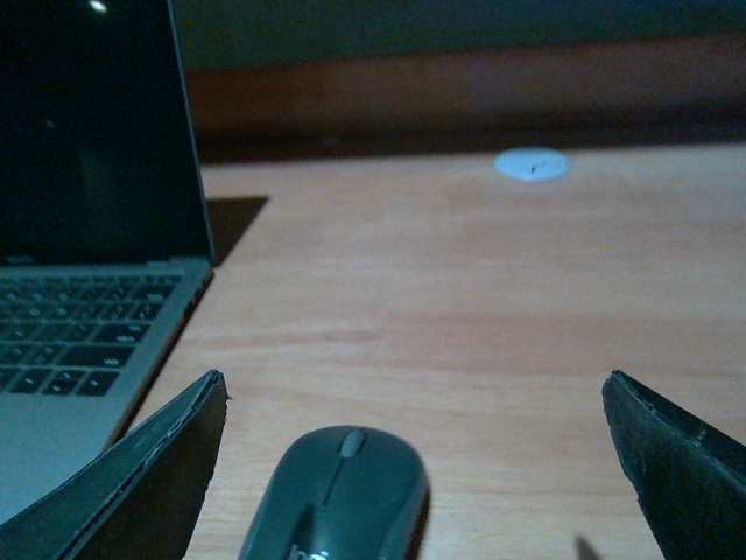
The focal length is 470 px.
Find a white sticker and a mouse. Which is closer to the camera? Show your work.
White sticker: at (533, 163), depth ≈ 44.0 cm
Mouse: at (339, 496), depth ≈ 15.2 cm
Depths: 15.2 < 44.0
Closer: mouse
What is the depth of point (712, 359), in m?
0.23
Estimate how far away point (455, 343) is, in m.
0.26
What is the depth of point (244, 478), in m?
0.20
